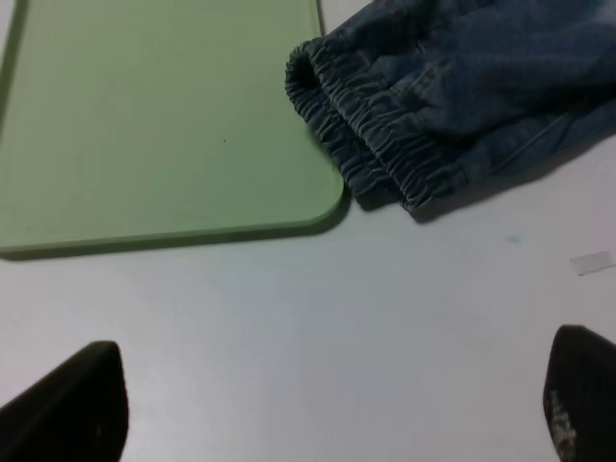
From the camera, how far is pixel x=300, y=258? Depth: 15.2 inches.
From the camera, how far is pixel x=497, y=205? Depth: 16.0 inches.
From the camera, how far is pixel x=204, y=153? Depth: 16.7 inches.
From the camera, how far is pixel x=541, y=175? Depth: 16.5 inches.
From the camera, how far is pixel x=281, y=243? Depth: 15.4 inches.
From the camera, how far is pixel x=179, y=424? Depth: 13.0 inches.
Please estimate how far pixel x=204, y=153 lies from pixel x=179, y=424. About 7.5 inches, straight-line.
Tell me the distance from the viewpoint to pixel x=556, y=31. Its depth is about 15.9 inches.
